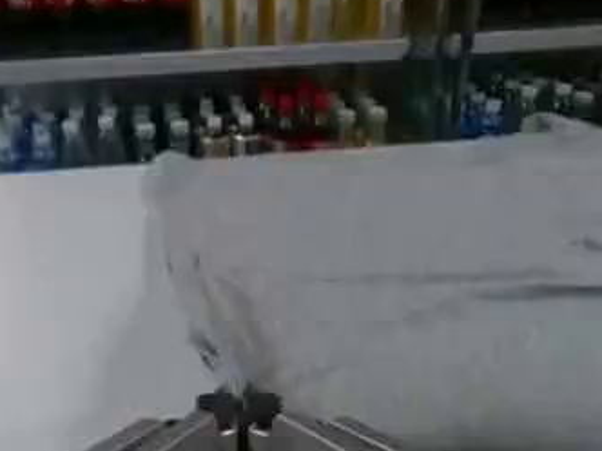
1. If you measured straight from the spot at pixel [271, 47] to the spot at pixel [359, 332] with a ruler, what would you get? Answer in a sentence.
They're about 99.5 centimeters apart.
2. How much distance separates the camera from the spot at pixel [521, 335]? Answer in a sentence.
It's 30.5 centimeters away.
3. In terms of depth, which comes first from the camera: the spot at pixel [564, 310] or the spot at pixel [271, 47]? Answer in a sentence.
The spot at pixel [564, 310] is in front.
4. Report the depth value at the spot at pixel [359, 332]. Tell me briefly.
Estimated at 29.8 centimeters.
5. Can you tell me which is farther away, the spot at pixel [356, 227] or the spot at pixel [412, 140]? Answer in a sentence.
The spot at pixel [412, 140] is the more distant one.
6. Is the spot at pixel [383, 37] more distant from the camera than 70 centimeters?
Yep.
